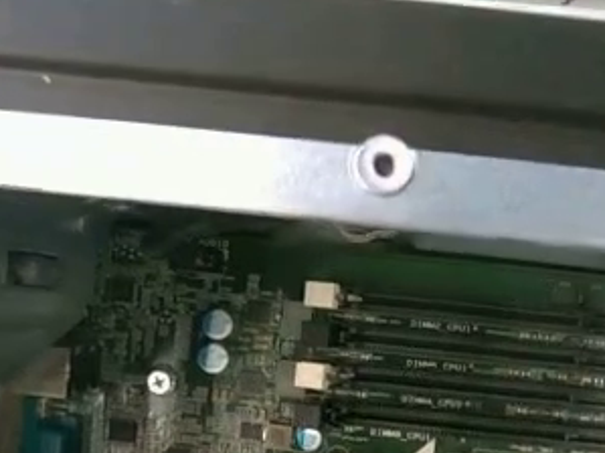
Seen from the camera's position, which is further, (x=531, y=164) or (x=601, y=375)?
(x=601, y=375)

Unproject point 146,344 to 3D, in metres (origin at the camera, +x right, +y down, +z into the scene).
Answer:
(-0.043, 0.033, 0.220)

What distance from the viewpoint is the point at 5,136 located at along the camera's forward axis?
2.76 inches

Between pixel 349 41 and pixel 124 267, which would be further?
pixel 124 267

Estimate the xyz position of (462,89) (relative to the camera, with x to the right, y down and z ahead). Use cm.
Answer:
(1.3, -1.1, 6.8)

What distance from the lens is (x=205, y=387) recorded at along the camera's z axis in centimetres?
21.8

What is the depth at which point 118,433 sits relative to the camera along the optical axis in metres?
0.217

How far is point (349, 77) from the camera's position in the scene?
68mm

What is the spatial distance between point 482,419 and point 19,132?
17.1cm

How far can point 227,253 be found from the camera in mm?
221

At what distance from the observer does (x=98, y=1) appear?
0.070 m

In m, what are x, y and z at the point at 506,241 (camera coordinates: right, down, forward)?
(0.018, 0.001, 0.069)

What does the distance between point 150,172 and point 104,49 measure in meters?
0.011

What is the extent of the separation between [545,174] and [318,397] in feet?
0.491

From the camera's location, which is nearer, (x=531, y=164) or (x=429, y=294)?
(x=531, y=164)

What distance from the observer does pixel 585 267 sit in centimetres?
21.5

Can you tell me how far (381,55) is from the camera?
0.068m

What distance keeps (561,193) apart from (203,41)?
32 mm

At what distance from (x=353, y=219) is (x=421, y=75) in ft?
0.043

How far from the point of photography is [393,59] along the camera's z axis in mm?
68
